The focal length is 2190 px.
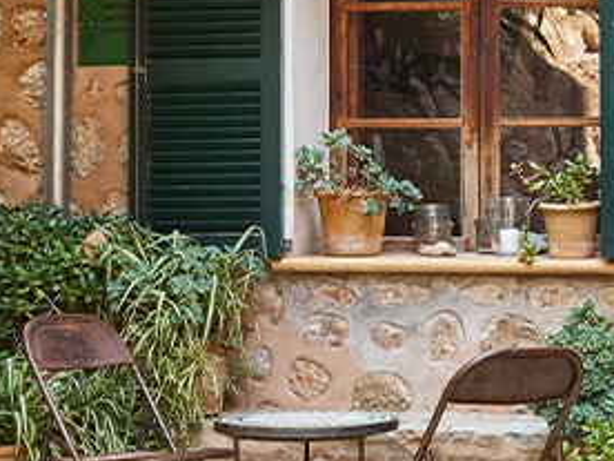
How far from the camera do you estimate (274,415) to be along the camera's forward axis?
6340 millimetres

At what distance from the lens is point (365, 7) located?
7.40 meters

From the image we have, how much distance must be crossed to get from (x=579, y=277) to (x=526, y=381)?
1360mm

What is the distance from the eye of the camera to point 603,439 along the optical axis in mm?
6276

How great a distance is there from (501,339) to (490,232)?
1.29 ft

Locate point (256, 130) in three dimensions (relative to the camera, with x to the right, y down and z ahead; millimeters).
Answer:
(-164, -328, 7203)

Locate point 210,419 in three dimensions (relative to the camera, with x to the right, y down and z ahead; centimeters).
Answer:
(-31, 61, 709)

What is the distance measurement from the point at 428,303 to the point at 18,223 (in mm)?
1332

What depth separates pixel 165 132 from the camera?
7305 mm

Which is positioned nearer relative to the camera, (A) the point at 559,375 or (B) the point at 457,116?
(A) the point at 559,375

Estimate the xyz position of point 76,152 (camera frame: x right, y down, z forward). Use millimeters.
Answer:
(-776, -264, 7461)

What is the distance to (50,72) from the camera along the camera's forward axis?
739cm

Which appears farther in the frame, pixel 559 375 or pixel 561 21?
pixel 561 21

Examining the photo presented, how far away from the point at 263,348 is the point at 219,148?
68 centimetres

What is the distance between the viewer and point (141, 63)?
7330 millimetres

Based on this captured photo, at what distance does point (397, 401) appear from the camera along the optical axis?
7158 millimetres

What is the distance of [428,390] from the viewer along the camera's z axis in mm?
7122

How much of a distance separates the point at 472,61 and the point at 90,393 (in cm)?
170

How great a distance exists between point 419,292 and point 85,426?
3.86ft

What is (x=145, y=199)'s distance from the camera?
7.33 meters
